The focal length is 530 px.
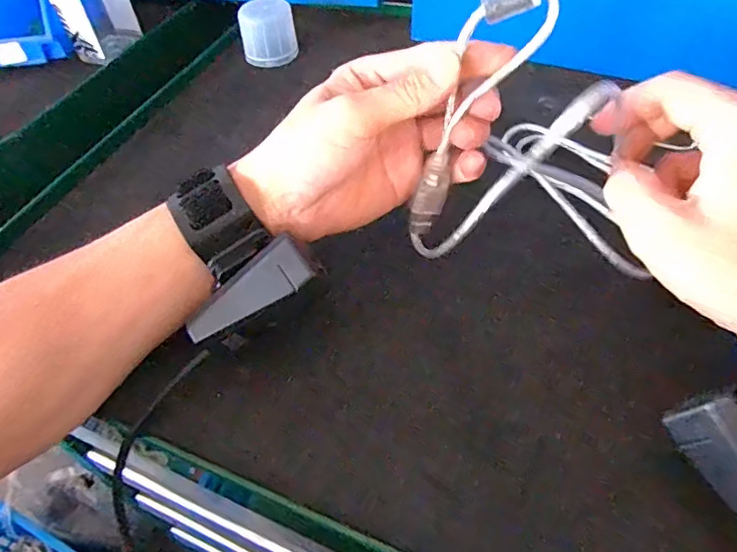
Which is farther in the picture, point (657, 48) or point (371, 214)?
point (657, 48)

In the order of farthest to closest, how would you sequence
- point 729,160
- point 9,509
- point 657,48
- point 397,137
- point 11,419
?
point 9,509, point 657,48, point 397,137, point 11,419, point 729,160

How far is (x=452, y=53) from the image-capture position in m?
0.240

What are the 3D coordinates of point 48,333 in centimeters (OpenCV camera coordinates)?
(-14.7, 2.6, 23.9)

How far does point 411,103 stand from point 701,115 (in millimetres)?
121

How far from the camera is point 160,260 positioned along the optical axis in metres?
0.253

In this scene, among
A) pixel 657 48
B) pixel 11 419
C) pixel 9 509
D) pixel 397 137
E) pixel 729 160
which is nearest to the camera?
pixel 729 160

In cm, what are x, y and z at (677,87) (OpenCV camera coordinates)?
(13.4, -8.3, 23.0)

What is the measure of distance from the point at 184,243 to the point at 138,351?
0.194 ft

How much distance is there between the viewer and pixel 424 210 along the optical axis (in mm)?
291

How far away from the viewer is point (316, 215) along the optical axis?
27.5cm

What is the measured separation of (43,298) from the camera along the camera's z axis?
0.242 m

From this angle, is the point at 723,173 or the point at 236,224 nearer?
the point at 723,173

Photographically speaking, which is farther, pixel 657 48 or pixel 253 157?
pixel 657 48

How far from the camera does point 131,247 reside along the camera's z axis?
0.251m

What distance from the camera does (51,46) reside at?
0.494 metres

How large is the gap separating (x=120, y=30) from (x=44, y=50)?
3.06 inches

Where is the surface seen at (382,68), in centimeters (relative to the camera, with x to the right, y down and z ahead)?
(0.7, -10.6, 25.9)

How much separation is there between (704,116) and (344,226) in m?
0.172

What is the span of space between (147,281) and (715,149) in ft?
0.835

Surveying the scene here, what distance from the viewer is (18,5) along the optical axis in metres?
0.551

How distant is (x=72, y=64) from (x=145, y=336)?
40.9cm

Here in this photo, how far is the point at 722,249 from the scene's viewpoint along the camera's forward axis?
21.5 cm
